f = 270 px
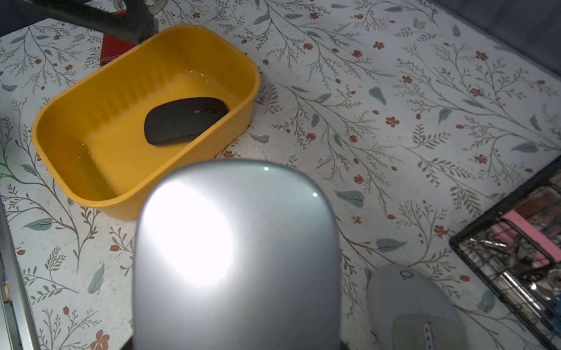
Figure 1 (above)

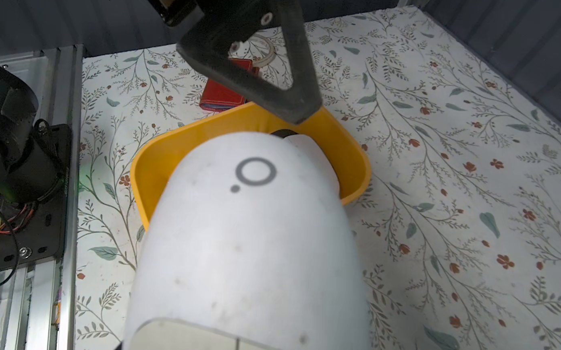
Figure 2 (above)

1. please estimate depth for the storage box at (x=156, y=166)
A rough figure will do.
31 cm.
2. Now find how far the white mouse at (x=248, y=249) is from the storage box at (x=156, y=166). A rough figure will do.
29 cm.
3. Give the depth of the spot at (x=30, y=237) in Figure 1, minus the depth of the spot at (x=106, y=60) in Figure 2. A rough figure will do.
-21 cm.
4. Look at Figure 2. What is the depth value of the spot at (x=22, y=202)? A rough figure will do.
28 cm.
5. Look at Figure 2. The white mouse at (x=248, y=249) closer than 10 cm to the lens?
Yes.
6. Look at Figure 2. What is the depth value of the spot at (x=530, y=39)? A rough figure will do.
54 cm.
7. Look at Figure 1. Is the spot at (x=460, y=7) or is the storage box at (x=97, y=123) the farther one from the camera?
The spot at (x=460, y=7).
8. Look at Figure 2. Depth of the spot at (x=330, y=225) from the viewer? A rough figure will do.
7 cm.
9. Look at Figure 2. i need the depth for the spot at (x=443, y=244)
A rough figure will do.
34 cm.
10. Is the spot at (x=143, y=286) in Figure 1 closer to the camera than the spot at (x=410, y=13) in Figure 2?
Yes.
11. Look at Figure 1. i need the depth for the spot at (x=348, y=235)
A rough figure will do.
31 cm.
